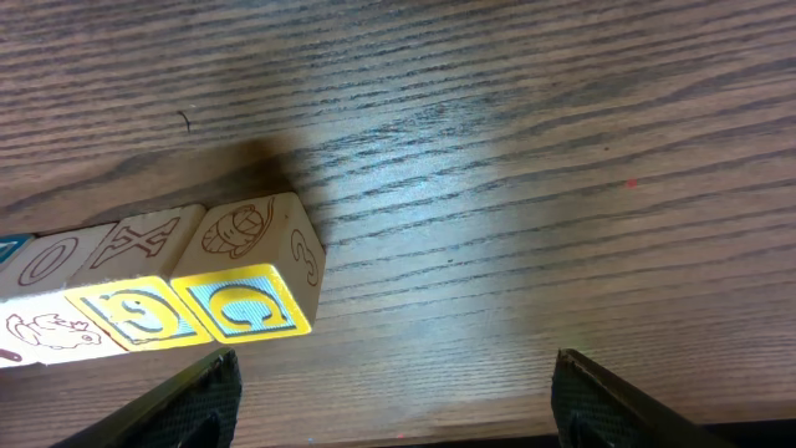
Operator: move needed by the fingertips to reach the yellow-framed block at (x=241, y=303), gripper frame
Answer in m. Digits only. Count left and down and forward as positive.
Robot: [0.041, -0.007, 0.017]
